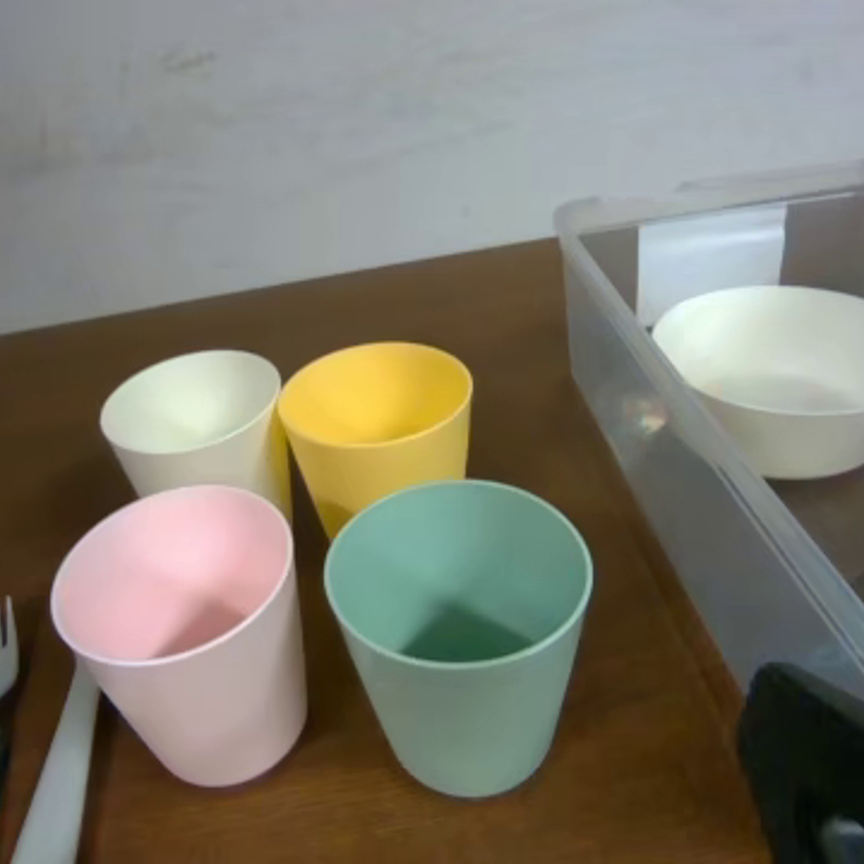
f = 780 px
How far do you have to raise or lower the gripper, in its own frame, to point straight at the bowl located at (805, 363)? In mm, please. down: 69 millimeters
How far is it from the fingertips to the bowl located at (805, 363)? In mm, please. 378 millimeters
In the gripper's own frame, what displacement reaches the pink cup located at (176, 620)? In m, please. left: 0.075 meters, down: 0.116 meters, forward: 0.157 meters
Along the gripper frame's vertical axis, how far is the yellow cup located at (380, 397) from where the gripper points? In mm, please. down: 65 millimeters
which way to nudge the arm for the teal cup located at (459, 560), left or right right
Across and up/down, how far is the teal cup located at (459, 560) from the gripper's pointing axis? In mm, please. right: 28 millimeters, down: 85 millimeters
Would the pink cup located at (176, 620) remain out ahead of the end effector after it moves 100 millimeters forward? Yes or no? yes
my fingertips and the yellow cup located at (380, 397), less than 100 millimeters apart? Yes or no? no
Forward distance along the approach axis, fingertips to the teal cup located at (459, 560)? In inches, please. 6.0 inches
